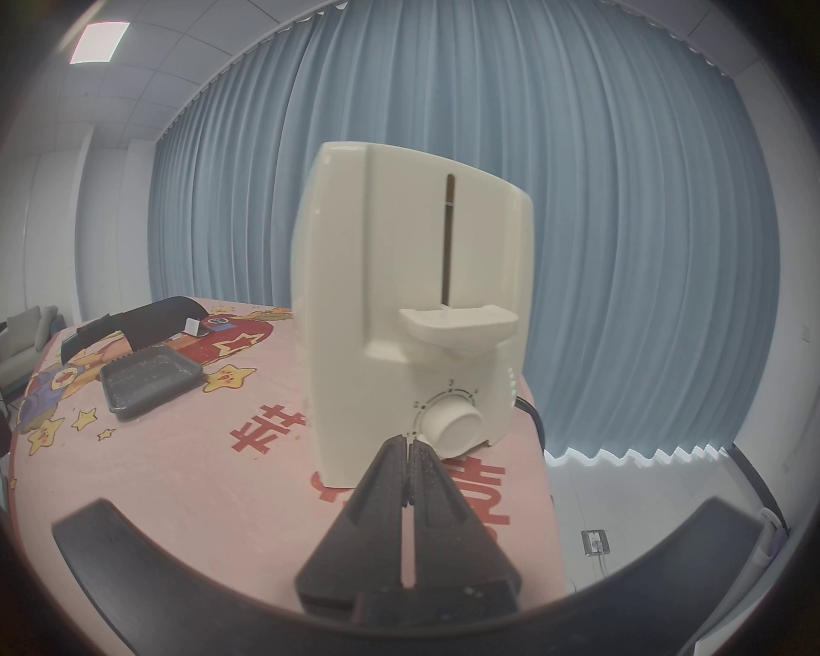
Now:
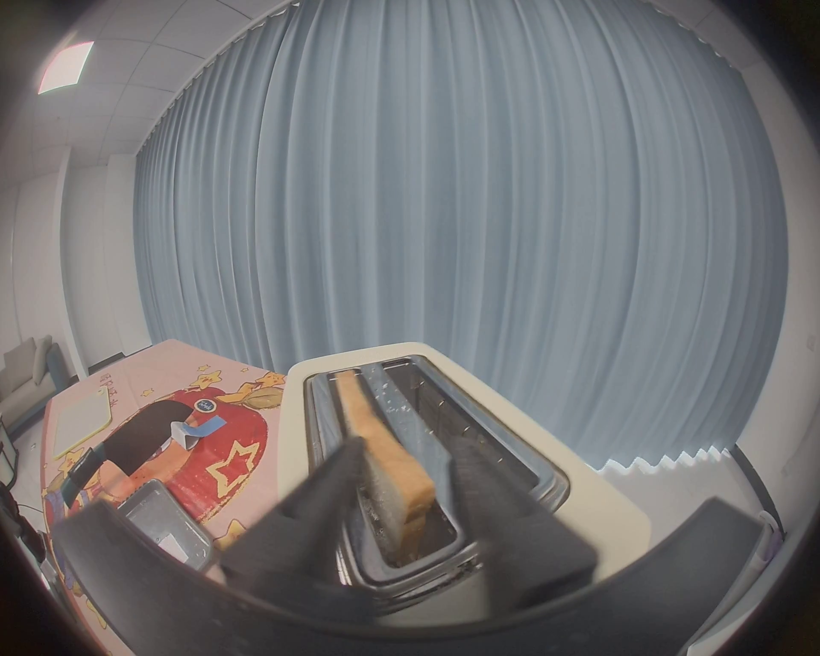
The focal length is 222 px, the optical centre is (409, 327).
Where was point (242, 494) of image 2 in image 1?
[241, 354]
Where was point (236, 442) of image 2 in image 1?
[243, 333]
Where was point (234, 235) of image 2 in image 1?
[251, 216]
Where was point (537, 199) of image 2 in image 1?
[523, 188]
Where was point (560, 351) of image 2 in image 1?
[546, 327]
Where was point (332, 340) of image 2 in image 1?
hidden
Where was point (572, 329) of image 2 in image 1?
[558, 306]
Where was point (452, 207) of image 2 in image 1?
hidden
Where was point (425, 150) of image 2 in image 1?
[427, 146]
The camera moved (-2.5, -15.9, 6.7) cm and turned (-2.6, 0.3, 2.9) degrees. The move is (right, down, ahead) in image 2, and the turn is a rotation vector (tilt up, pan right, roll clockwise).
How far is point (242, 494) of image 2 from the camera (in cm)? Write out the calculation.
Same point in image 1: (241, 354)
Lens distortion: too large to triangulate
Estimated depth ≈ 18.0 cm
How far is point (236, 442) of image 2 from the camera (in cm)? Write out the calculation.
Same point in image 1: (243, 333)
Lens distortion: too large to triangulate
Estimated depth ≈ 25.2 cm
